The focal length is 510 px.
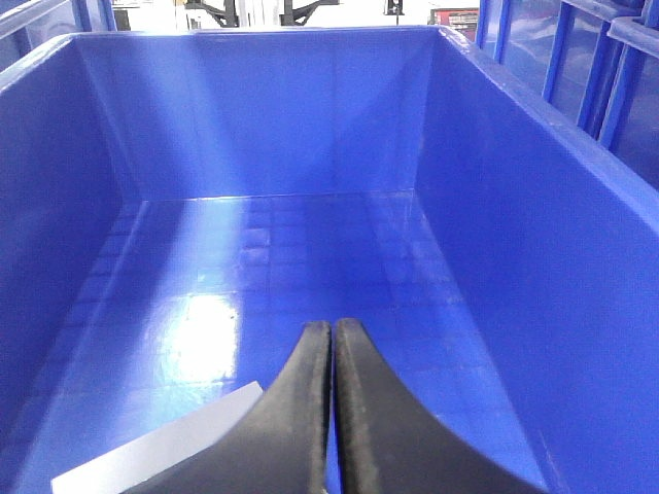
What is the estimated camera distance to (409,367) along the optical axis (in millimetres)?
345

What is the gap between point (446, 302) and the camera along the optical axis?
399 mm

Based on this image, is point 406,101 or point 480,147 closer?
point 480,147

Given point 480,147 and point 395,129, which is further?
point 395,129

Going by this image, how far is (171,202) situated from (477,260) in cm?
32.2

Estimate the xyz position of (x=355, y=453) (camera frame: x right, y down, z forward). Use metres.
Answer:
(0.004, 0.030, 0.069)

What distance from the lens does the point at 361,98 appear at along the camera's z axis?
491 millimetres

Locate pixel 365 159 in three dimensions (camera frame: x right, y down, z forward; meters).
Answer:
(0.037, -0.072, 0.525)

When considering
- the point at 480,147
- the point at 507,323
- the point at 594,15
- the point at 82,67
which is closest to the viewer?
the point at 507,323

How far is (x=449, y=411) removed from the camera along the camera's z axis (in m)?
0.316

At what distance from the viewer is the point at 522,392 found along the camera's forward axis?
30.4 cm

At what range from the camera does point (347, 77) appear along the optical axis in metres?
0.479

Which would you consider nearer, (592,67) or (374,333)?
(374,333)

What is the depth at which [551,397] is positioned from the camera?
10.63 inches

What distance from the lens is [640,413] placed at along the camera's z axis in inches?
7.91

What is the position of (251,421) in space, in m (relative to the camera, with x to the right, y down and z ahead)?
(-0.012, 0.029, 0.076)

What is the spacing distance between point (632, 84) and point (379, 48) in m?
0.243

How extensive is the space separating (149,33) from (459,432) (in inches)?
16.20

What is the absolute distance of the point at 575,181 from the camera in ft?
0.789

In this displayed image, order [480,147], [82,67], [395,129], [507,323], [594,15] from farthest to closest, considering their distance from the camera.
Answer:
[594,15]
[395,129]
[82,67]
[480,147]
[507,323]

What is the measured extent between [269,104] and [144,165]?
141 mm

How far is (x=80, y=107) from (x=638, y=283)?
0.430m
